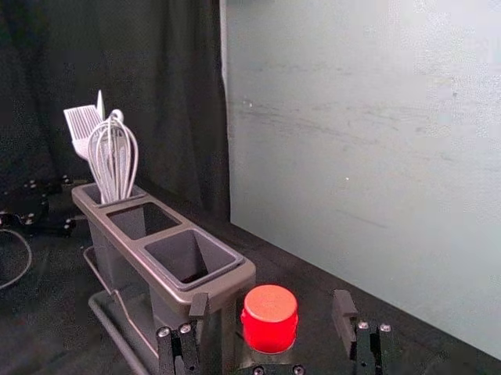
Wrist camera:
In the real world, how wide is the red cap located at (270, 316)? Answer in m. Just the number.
0.032

